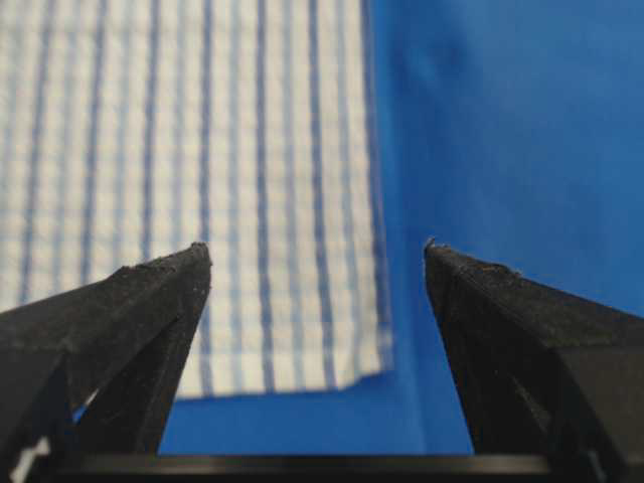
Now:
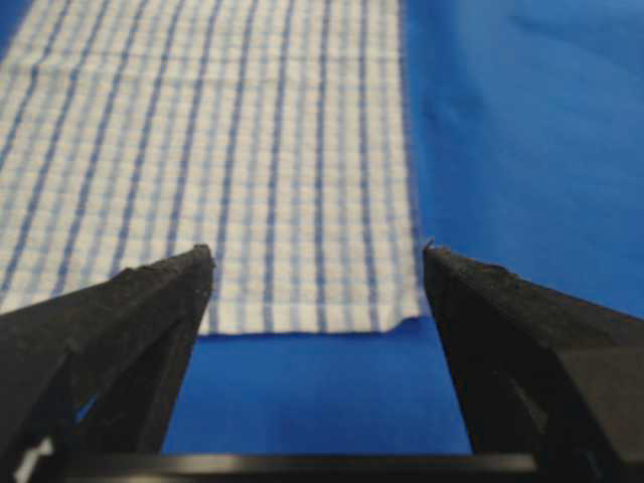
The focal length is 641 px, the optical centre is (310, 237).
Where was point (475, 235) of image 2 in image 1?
hidden
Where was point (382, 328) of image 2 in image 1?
[339, 384]
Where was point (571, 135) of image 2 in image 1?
[570, 95]
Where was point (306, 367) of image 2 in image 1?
[253, 436]
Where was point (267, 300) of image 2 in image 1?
[204, 352]
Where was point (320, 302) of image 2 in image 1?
[266, 351]
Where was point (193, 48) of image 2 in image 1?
out of view
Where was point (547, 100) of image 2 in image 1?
[545, 40]
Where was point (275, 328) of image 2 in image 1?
[215, 389]
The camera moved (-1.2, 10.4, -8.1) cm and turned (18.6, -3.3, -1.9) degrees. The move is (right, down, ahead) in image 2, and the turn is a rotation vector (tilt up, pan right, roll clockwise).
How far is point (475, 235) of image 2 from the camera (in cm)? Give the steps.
Match in image 1: hidden, so can't triangulate
Depth: about 36.0 cm
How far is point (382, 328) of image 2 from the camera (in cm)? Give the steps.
Match in image 1: (339, 384)
Lens distortion: small
With the camera's turn undone = (339, 384) rotated by (-18.6, 3.3, 1.9) degrees = (374, 633)
Shift in y = 633 - 328 = 305 px
Pixels from centre = 633 - 237 = 396 px
Depth = (focal length * move down - pixels from centre * move ahead) / shift = (641 * 10.4 - 396 * (-8.1)) / 305 = (6666.4 - (-3207.6)) / 305 = 9874 / 305 = 32.4 cm
